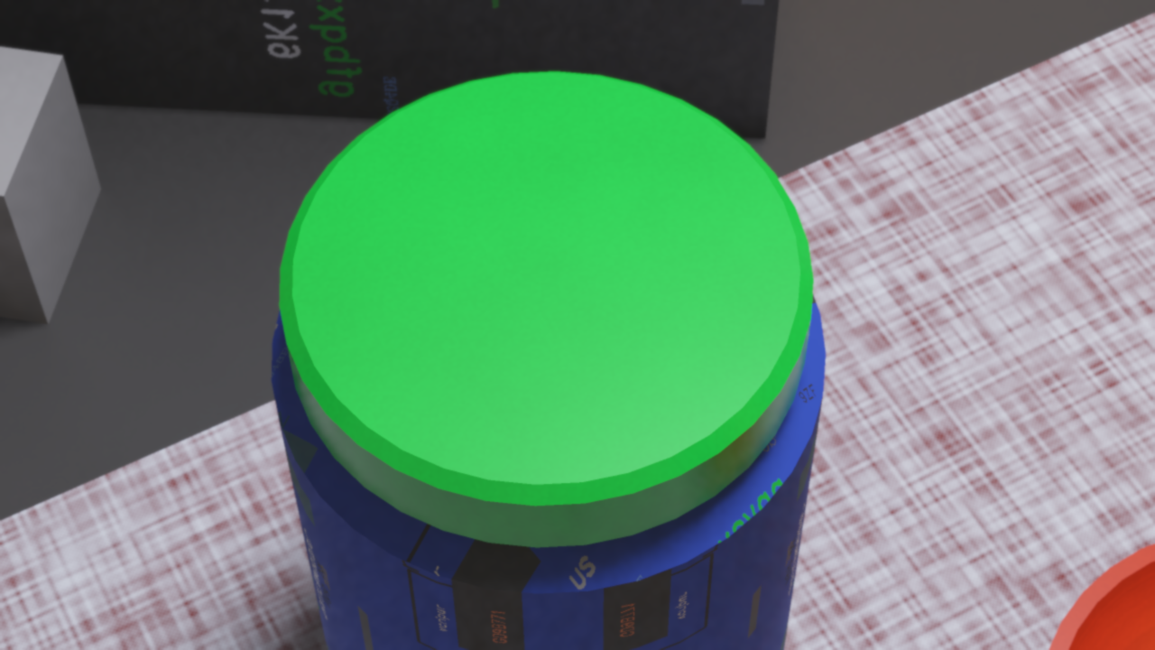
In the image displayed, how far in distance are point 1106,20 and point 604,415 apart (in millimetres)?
239

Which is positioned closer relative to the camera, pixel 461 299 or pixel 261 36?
pixel 461 299

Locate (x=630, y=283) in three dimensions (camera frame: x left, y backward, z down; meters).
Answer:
(-0.007, -0.310, -0.006)

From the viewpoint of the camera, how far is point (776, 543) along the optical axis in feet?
1.082

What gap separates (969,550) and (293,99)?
0.555 feet

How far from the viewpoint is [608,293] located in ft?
1.014

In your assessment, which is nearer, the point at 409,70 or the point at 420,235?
the point at 420,235

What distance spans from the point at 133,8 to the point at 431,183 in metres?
0.158

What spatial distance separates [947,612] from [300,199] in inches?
6.19

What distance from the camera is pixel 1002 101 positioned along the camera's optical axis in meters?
0.479

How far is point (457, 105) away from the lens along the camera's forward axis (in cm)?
32.8

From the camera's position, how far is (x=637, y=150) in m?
0.323

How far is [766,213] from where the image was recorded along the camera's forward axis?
1.040ft

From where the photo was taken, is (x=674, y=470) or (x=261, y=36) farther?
(x=261, y=36)

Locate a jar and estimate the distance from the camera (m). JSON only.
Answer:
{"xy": [549, 376], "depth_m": 0.302}

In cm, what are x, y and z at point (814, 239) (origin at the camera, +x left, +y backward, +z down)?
(-4.8, -45.9, -1.7)

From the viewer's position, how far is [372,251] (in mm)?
314

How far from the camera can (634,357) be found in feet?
0.995
